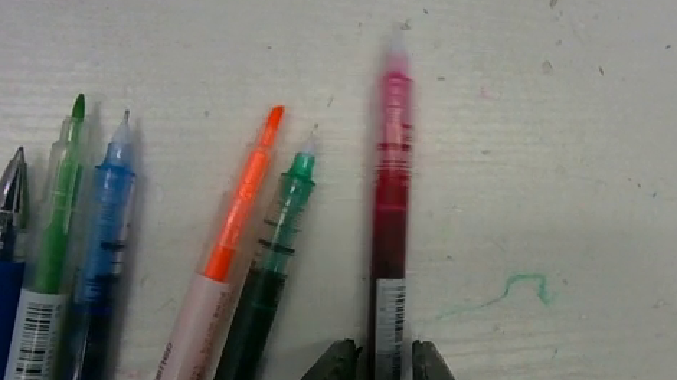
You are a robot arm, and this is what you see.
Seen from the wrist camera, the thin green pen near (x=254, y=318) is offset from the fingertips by 34 millimeters left.
